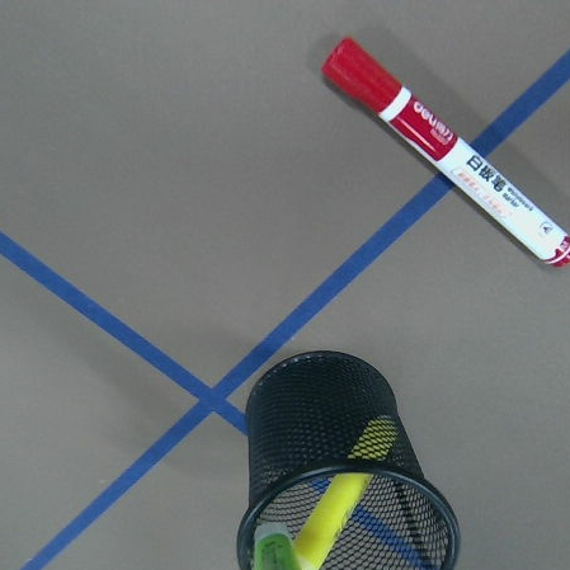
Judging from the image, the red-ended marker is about 14.5 cm long.
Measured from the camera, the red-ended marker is 25.0 cm away.
